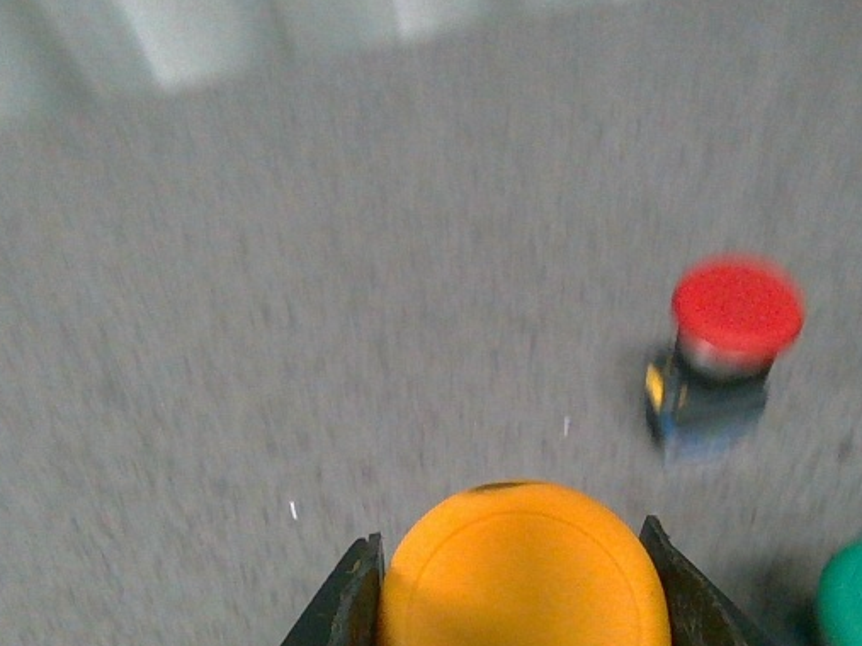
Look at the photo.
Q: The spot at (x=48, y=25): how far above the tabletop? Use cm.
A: approximately 4.0 centimeters
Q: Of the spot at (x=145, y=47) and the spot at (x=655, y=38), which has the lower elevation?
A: the spot at (x=655, y=38)
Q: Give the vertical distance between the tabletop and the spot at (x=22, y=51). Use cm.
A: approximately 2.9 centimeters
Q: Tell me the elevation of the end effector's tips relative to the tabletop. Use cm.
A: approximately 13.8 centimeters
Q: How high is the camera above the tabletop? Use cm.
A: approximately 23.6 centimeters
